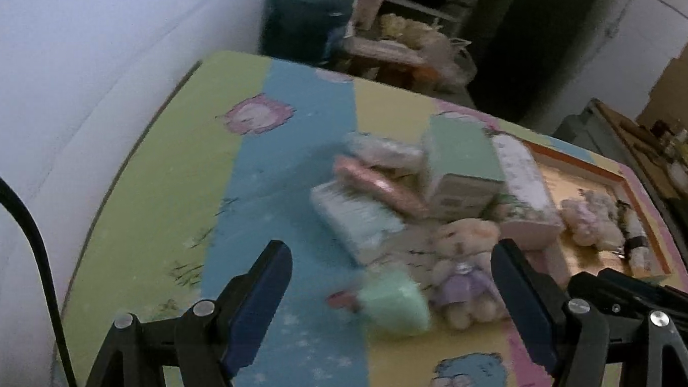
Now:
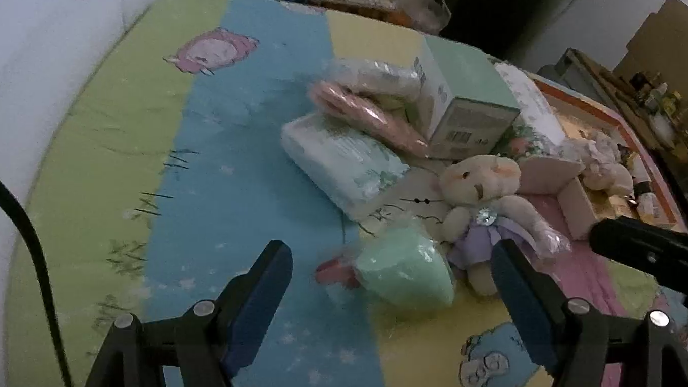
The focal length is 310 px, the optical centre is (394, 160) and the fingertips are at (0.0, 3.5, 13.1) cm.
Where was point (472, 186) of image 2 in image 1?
[454, 244]
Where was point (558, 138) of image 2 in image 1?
[540, 203]
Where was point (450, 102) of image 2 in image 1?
[443, 177]
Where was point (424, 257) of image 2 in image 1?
[408, 293]
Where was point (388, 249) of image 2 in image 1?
[382, 285]
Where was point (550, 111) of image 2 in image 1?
[539, 178]
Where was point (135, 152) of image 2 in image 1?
[195, 196]
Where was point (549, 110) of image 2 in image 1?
[538, 177]
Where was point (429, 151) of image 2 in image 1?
[426, 212]
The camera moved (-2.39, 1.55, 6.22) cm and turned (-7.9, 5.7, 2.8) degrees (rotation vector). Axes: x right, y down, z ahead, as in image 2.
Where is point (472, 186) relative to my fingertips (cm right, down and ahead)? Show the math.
Same point in image 1: (454, 244)
Lens distortion: small
Without the rotation = (454, 244) rotated by (7.9, -5.7, -2.8) degrees = (424, 196)
Shift in x = 424 - 472 = -48 px
Pixels from centre = 424 - 394 = 30 px
Depth = (focal length × move right - pixels from centre × move ahead) / shift = (310 × (-2.39) - 30 × 6.22) / (-48) = (-740.9 - 186.6) / (-48) = -927.5 / (-48) = 19.3 cm
Right of the camera = (x - centre x) × depth / focal length = (472 - 394) × 19.3 / 310 = 4.9 cm
Down from the camera = (y - centre y) × depth / focal length = (186 - 160) × 19.3 / 310 = 1.6 cm
From the fingertips = (right, down, depth) - fingertips = (4.9, 1.6, 19.3) - (0.0, 3.5, 13.1) = (4.9, -1.9, 6.2) cm
Between the fingers? no
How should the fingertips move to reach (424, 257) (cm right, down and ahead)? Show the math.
Same point in image 1: (408, 293)
Lens distortion: small
Without the rotation = (408, 293) rotated by (7.9, -5.7, -2.8) degrees = (382, 245)
Shift in x = 382 - 424 = -42 px
Pixels from centre = 382 - 394 = -12 px
Depth = (focal length × move right - pixels from centre × move ahead) / shift = (310 × (-2.39) - (-12) × 6.22) / (-42) = (-740.9 - (-74.64)) / (-42) = -666.26 / (-42) = 15.9 cm
Right of the camera = (x - centre x) × depth / focal length = (424 - 394) × 15.9 / 310 = 1.5 cm
Down from the camera = (y - centre y) × depth / focal length = (257 - 160) × 15.9 / 310 = 5.0 cm
From the fingertips = (right, down, depth) - fingertips = (1.5, 5.0, 15.9) - (0.0, 3.5, 13.1) = (1.5, 1.5, 2.8) cm
Between the fingers? no
